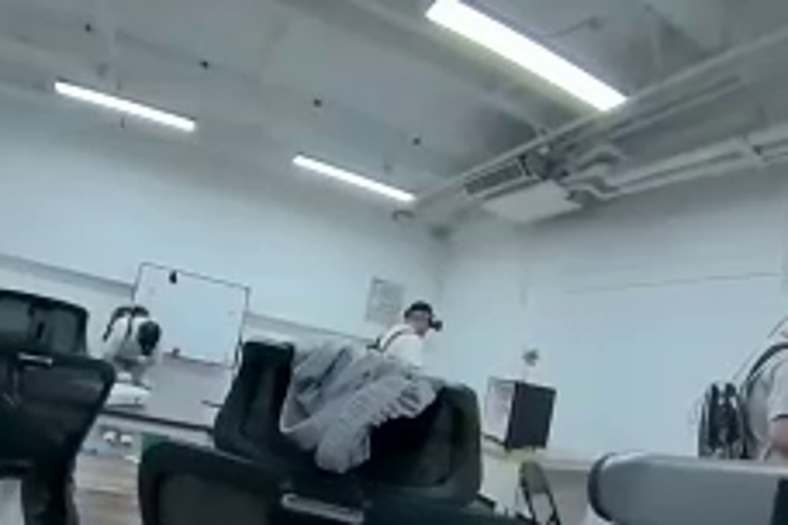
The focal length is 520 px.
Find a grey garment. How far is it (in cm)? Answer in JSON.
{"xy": [347, 392], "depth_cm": 49.3}
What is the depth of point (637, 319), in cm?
380.8
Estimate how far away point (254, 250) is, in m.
5.506
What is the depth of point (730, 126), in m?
3.113
